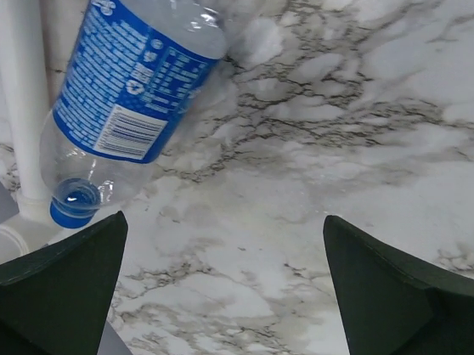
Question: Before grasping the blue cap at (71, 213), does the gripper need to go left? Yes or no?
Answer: Yes.

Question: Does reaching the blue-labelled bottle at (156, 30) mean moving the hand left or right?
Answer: left

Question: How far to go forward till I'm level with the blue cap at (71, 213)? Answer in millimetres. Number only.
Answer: 41

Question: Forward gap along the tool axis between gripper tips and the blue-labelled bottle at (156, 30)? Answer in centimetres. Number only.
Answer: 4.1

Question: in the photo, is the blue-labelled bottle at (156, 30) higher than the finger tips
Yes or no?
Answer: Yes.

